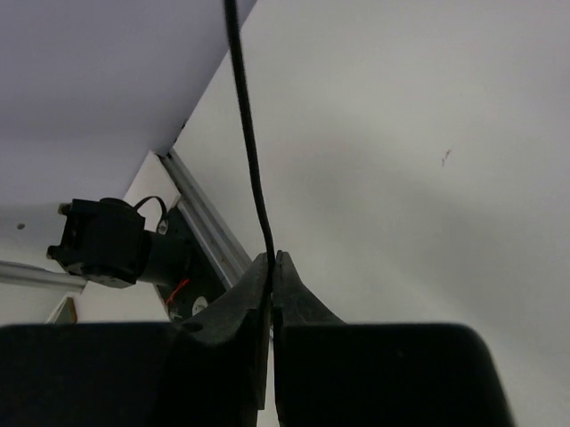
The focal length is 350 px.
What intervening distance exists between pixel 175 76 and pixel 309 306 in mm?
611

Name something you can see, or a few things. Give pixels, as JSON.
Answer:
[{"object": "cable", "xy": [248, 133]}]

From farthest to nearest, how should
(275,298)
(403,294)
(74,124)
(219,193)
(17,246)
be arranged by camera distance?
(74,124) → (219,193) → (17,246) → (403,294) → (275,298)

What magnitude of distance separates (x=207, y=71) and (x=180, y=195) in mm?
250

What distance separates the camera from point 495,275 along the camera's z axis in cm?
21.3

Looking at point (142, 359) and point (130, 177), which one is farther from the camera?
point (130, 177)

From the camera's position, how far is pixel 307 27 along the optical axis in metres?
0.423

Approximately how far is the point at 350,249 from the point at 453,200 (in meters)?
0.088

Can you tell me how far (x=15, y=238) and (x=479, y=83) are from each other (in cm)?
42.4

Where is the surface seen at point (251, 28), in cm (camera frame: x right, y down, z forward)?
(-5.2, -27.9, 52.0)

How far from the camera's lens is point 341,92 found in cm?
35.2

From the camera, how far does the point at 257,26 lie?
0.510m

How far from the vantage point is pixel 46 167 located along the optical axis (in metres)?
0.580

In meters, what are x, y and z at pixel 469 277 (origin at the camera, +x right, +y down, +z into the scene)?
(0.117, 0.039, 0.223)

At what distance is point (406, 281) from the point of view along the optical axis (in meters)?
0.251

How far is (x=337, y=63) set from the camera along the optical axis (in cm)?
36.9

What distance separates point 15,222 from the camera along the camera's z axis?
33.2 centimetres

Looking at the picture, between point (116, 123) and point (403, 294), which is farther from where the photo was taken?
point (116, 123)
